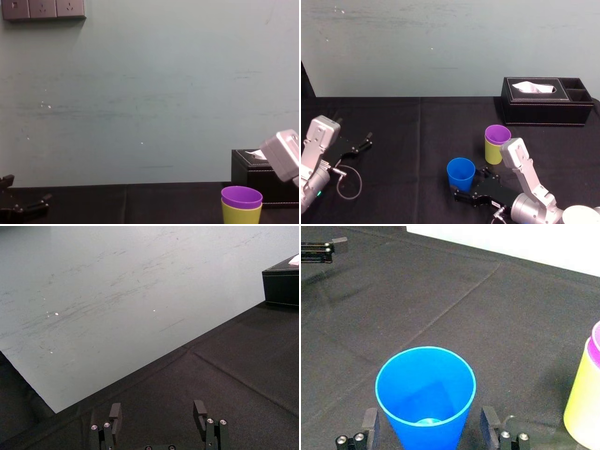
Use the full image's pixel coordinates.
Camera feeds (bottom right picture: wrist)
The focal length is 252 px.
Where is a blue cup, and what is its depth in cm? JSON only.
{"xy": [426, 401], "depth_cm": 21.2}
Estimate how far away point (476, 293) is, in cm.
38.4
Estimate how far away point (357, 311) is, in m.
0.375
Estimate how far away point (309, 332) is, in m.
0.346
